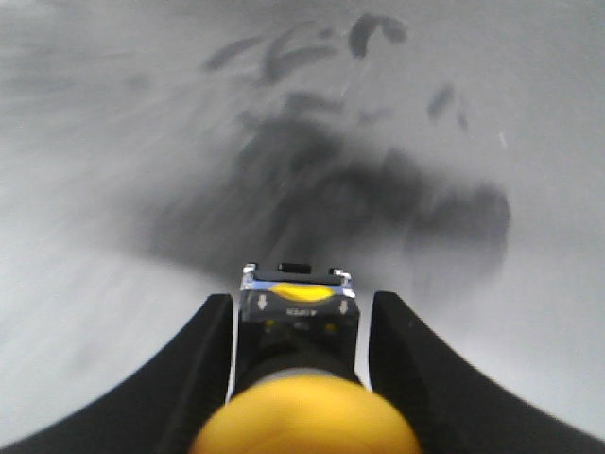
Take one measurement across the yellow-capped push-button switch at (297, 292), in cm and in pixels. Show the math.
Real span ~ 1.5 cm
Opposite edges: (270, 291), (332, 294)
Apparent span = sqrt((332 - 270)**2 + (294 - 291)**2) = 62 px
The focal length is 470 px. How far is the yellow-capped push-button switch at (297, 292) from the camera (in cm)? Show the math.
Depth = focal length * real span / apparent span = 470 * 1.5 / 62 = 11.4 cm
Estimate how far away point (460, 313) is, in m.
0.19
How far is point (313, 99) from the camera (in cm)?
19.1
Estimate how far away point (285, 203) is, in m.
0.19
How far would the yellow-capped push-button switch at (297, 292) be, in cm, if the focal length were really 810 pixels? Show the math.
Depth = focal length * real span / apparent span = 810 * 1.5 / 62 = 19.6 cm
